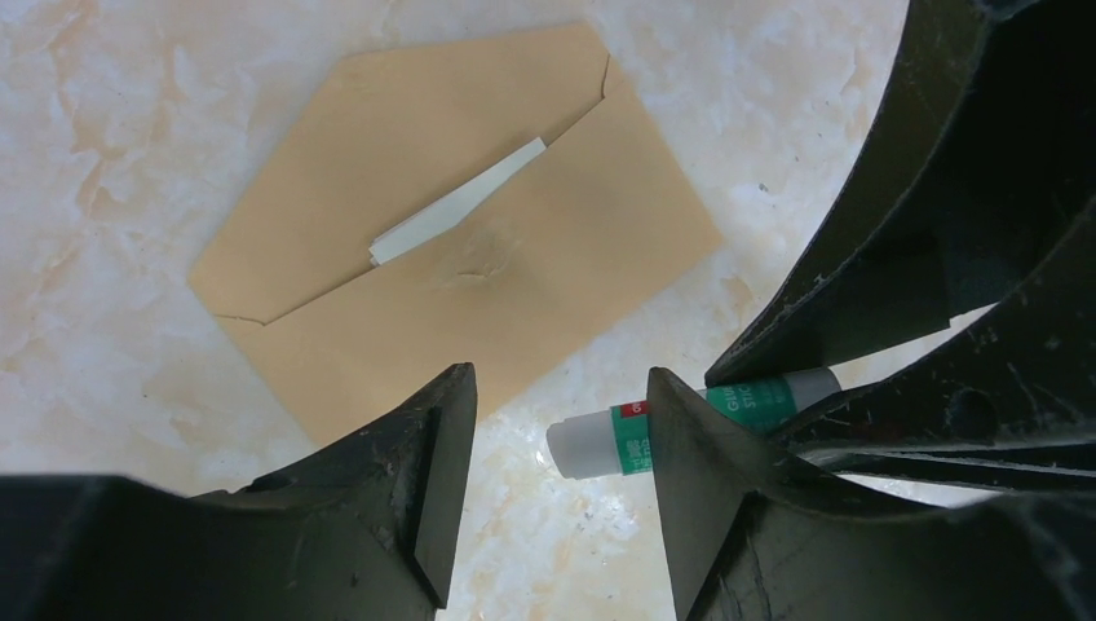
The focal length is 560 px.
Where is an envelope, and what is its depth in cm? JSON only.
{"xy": [587, 233], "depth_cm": 27.7}
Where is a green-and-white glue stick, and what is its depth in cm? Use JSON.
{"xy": [599, 443], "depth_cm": 15.4}
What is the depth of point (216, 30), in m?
0.240
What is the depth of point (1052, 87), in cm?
7.6
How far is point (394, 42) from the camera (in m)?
0.255
